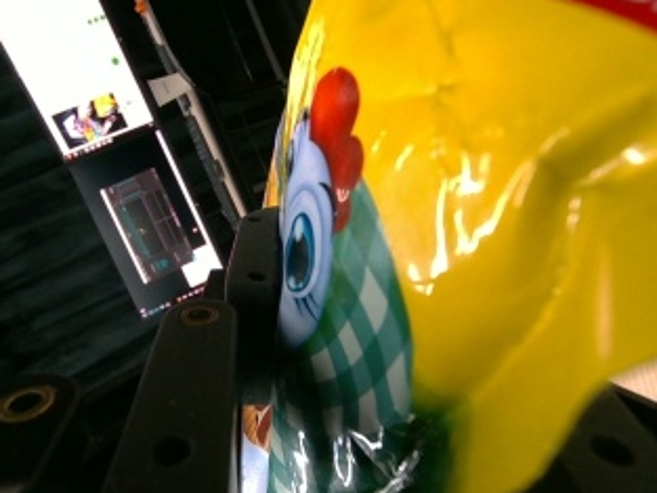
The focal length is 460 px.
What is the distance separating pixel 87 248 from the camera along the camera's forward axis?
2.045 m

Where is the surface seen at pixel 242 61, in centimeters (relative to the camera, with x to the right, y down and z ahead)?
(-22.4, -47.9, 116.9)

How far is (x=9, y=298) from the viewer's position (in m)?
2.007

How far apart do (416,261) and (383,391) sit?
21mm

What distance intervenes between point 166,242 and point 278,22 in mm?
897

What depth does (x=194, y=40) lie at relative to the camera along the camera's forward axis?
113.7 centimetres

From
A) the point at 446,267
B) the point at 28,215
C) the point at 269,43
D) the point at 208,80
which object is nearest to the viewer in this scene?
the point at 446,267

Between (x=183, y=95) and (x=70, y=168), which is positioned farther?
(x=70, y=168)

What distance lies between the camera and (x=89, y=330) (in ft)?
6.863

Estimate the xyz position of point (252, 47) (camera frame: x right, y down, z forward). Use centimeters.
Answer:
(-20.7, -54.4, 123.2)

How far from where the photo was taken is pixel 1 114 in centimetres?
192.2

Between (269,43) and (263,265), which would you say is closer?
(263,265)

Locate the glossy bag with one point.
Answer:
(504, 206)

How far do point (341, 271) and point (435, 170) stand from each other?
0.022 meters

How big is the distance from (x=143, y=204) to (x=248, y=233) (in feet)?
5.646

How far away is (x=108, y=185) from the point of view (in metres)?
1.656

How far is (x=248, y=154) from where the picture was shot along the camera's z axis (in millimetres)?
2003

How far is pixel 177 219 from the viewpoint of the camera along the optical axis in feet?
5.614
